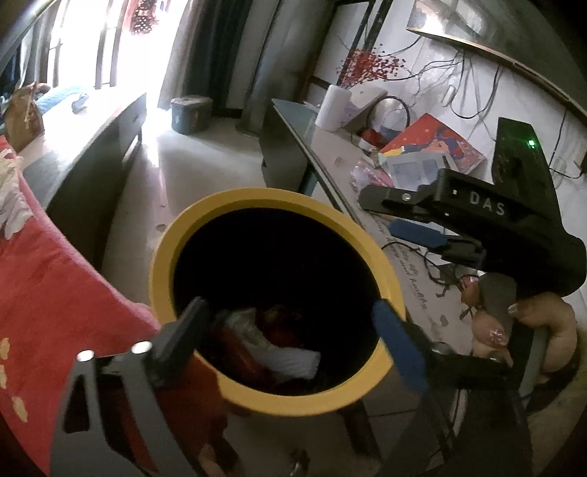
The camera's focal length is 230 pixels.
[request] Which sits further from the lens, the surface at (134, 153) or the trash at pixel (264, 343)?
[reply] the surface at (134, 153)
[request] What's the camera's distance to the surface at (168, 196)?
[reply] 937 millimetres
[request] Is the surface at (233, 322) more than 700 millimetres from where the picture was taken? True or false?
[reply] false
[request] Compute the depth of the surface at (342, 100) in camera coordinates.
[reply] 744 millimetres
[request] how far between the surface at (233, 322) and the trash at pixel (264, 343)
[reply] 62 millimetres
